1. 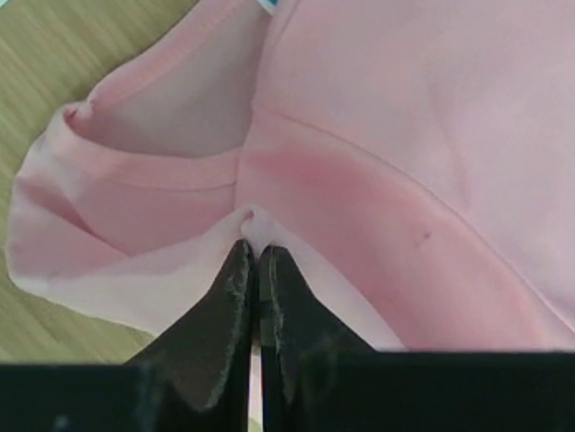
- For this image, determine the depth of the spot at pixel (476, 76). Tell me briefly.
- About 0.263 m.
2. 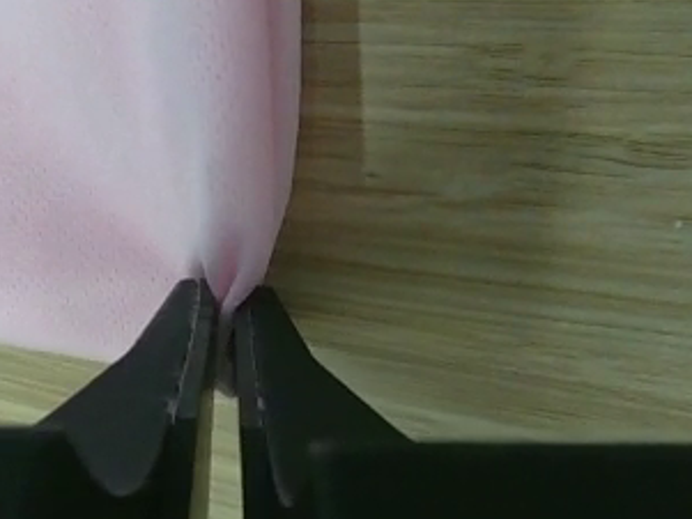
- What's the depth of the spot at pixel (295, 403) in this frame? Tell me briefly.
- It's 0.096 m away.
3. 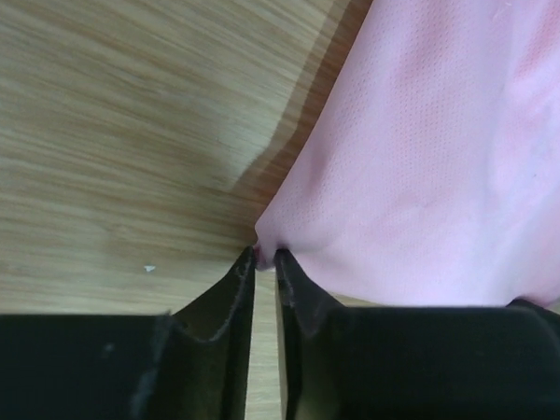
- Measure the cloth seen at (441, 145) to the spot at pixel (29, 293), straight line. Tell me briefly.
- Close to 0.164 m.
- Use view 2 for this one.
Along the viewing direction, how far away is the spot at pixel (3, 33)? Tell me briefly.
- Roughly 0.145 m.
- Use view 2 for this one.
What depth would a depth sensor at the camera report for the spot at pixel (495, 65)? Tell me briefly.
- It's about 0.126 m away.
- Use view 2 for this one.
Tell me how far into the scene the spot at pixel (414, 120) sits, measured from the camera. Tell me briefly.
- I'd estimate 0.132 m.
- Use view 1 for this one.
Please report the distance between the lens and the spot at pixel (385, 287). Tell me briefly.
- I'd say 0.286 m.
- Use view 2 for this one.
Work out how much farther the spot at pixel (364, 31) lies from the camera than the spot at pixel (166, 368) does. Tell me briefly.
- Estimated 0.024 m.
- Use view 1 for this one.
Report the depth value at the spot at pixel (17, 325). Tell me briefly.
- Roughly 0.291 m.
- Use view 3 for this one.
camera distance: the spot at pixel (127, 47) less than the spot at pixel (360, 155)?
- Yes.
